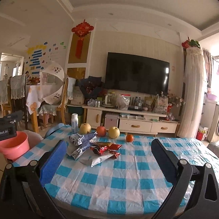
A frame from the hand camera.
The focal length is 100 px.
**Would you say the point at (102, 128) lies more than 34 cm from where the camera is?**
Yes.

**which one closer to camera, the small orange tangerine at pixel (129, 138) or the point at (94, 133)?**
The point at (94, 133).

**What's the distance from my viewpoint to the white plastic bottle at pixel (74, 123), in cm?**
Approximately 67.9 cm.

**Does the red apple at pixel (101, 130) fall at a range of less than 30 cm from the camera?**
No.

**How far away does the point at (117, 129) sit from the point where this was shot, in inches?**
The depth is 26.8 in.

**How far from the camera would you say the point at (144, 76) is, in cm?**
That's 177.2 cm.

